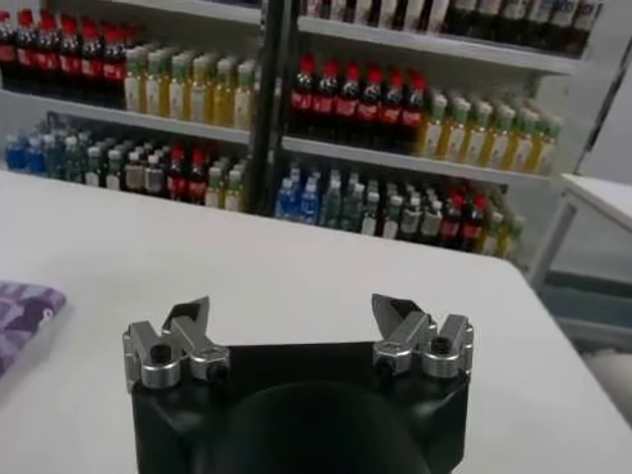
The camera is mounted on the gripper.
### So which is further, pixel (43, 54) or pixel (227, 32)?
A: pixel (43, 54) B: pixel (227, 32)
B

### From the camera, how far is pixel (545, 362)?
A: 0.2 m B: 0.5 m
B

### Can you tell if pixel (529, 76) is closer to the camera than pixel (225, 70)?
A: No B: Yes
A

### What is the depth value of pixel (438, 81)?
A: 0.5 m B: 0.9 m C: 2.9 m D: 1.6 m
D

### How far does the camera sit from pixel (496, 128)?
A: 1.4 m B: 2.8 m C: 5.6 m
A

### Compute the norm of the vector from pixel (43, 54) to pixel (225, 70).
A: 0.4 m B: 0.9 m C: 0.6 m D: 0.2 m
C

